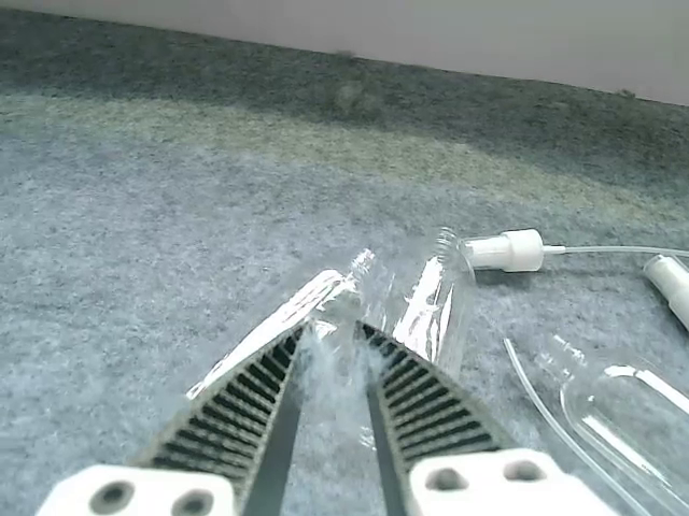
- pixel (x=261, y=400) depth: 101mm
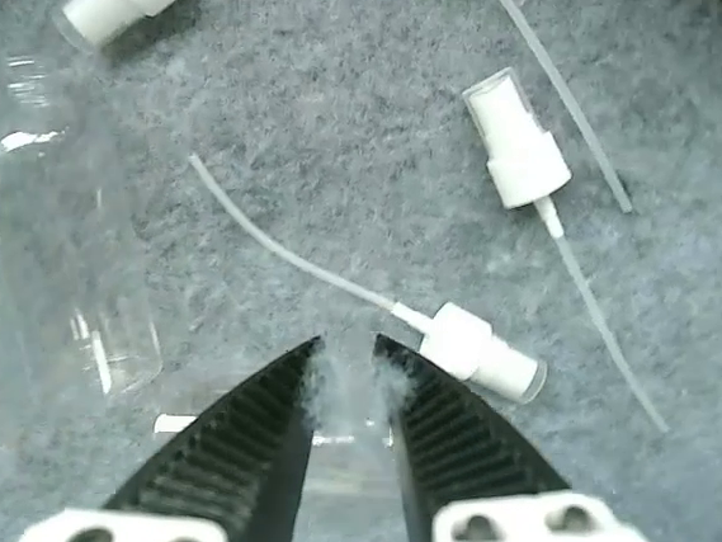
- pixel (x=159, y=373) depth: 221mm
